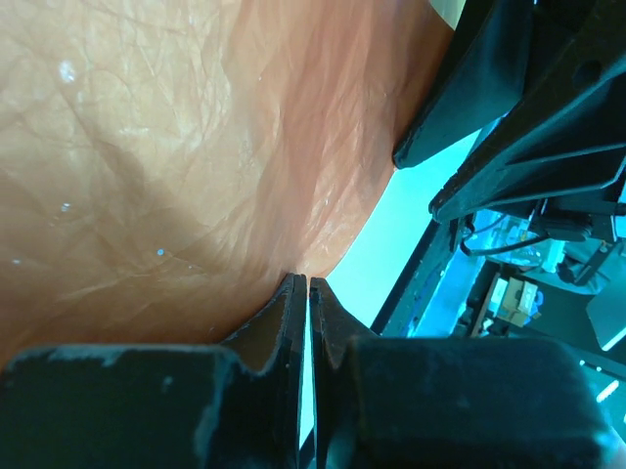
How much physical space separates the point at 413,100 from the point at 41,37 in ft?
0.550

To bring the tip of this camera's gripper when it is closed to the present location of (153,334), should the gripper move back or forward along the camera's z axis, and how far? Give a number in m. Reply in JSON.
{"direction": "back", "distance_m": 0.051}

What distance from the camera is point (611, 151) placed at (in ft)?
0.552

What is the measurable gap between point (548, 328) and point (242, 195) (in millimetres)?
4262

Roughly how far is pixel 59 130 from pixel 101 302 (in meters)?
0.037

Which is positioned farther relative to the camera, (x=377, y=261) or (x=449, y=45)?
(x=377, y=261)

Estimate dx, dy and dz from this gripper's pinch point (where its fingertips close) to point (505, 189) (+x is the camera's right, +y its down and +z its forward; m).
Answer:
(0.094, -0.041, 0.032)

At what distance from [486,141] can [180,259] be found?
13.4 centimetres

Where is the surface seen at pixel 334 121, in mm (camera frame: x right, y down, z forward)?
(7, -43, 143)

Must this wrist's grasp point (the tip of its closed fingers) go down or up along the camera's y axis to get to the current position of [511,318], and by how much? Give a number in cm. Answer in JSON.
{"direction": "down", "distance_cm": 57.6}

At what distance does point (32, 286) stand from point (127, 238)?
0.065 ft

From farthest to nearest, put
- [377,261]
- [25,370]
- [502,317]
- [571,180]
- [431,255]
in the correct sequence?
[502,317] > [431,255] > [377,261] > [571,180] > [25,370]

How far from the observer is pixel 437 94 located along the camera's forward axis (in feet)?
0.612

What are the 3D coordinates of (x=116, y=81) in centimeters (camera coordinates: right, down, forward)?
(-3.7, -3.0, 7.2)

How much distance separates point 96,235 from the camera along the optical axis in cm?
7.8

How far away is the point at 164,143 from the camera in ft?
0.277

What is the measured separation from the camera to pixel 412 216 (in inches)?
11.26

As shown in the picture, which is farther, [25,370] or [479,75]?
[479,75]

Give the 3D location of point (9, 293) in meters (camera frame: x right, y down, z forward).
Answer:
(-0.055, 0.010, 0.068)

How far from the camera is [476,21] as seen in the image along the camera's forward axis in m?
0.169

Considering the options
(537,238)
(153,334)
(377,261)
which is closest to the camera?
(153,334)

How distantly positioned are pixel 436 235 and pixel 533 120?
0.784 feet

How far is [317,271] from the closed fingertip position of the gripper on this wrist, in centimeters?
2.0

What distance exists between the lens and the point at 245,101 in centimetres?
10.0

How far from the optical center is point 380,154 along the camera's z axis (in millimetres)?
188

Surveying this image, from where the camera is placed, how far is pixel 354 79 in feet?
0.479
